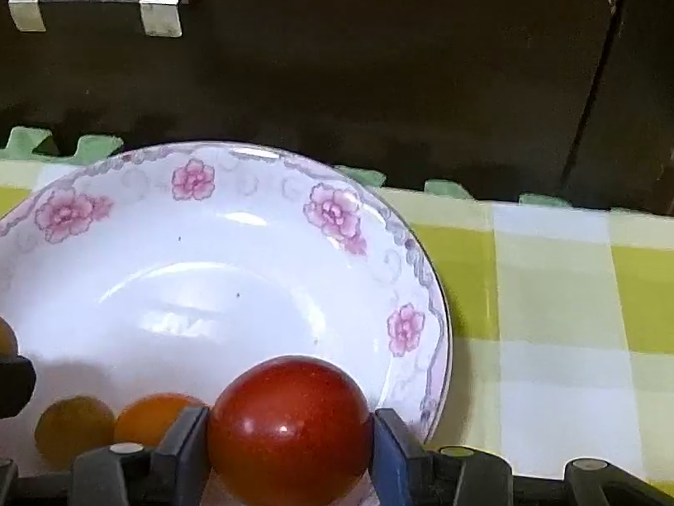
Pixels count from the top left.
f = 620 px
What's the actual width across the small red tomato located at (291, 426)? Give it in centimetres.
Maybe 3.6 centimetres.
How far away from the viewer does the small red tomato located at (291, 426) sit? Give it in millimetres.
124 millimetres from the camera.
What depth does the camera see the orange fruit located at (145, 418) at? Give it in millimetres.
About 174 millimetres.
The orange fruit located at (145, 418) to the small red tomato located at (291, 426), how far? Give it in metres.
Around 0.066 metres.
